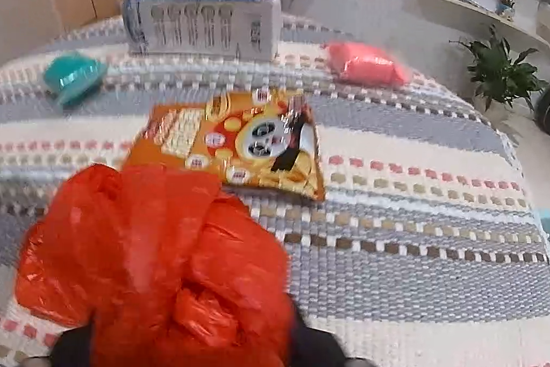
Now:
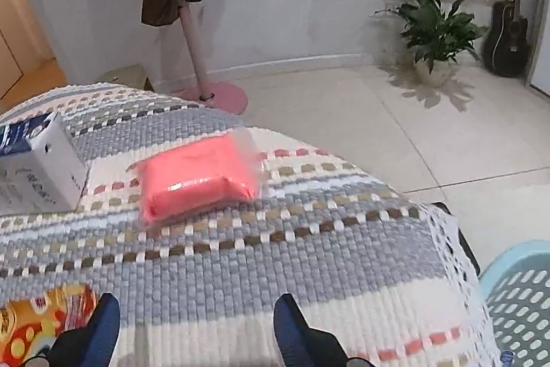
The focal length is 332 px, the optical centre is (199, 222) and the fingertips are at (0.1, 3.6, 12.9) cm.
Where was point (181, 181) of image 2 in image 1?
[369, 57]
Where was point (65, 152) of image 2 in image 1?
[279, 19]
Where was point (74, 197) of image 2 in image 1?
[272, 54]
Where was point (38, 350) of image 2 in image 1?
[256, 125]
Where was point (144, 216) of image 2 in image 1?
[342, 70]
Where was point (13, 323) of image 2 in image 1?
[227, 108]
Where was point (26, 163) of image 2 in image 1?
[261, 10]
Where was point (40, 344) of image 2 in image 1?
[259, 122]
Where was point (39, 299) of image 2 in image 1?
[261, 93]
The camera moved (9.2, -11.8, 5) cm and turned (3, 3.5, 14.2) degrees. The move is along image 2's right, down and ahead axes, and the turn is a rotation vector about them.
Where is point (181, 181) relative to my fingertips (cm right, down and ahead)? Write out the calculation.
In image 1: (369, 57)
Lens distortion: too large to triangulate
Depth by eye ~ 16.8 cm
Right of the camera = (x - centre x) * depth / focal length = (181 - 199) * 16.8 / 332 = -0.9 cm
Down from the camera = (y - centre y) * depth / focal length = (181 - 222) * 16.8 / 332 = -2.1 cm
From the fingertips = (right, down, depth) - fingertips = (-0.9, -2.1, 16.8) - (0.1, 3.6, 12.9) = (-1.0, -5.7, 3.9) cm
Between the fingers? no
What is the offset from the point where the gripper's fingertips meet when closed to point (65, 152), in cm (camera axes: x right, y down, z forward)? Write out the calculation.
In image 1: (279, 19)
Lens distortion: too large to triangulate
Depth by eye ~ 18.7 cm
Right of the camera ~ -8.1 cm
Down from the camera ~ -4.3 cm
From the fingertips = (right, down, depth) - fingertips = (-8.1, -4.3, 18.7) - (0.1, 3.6, 12.9) = (-8.2, -7.9, 5.8) cm
Between the fingers? no
